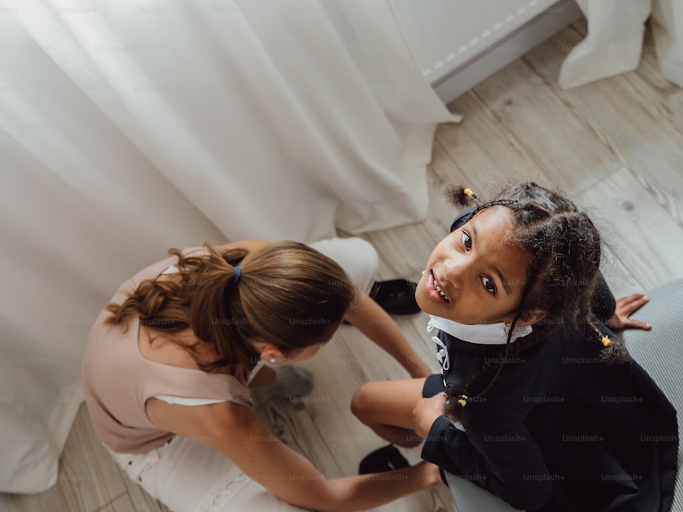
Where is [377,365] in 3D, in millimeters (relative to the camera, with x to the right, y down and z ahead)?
(93, 280, 1578)

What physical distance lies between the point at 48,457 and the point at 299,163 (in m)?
0.98

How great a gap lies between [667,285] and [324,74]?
85cm

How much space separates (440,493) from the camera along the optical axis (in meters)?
1.43

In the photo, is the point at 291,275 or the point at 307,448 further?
the point at 307,448

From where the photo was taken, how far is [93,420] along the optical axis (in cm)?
126

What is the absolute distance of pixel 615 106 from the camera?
1714mm

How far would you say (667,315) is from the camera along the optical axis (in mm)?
1131

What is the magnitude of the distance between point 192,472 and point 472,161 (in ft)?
3.56

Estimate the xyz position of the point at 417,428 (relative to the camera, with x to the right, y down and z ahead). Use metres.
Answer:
(0.15, 0.33, 1.19)

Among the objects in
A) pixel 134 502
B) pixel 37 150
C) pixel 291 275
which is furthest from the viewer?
pixel 134 502

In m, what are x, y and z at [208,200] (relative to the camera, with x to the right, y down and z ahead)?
(-0.30, -0.13, 1.40)

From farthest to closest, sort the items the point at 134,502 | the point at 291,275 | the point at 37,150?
1. the point at 134,502
2. the point at 37,150
3. the point at 291,275

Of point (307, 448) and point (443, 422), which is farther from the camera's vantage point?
point (307, 448)

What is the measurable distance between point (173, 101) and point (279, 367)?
717mm

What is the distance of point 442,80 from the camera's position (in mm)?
1730

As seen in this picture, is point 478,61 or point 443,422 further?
point 478,61

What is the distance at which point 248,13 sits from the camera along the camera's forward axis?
1238 mm

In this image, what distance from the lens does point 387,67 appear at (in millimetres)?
1502

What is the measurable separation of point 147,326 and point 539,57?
1381 mm

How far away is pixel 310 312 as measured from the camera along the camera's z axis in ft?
3.18

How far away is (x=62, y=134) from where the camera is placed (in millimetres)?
1209

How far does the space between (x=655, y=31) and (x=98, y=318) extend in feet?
5.43
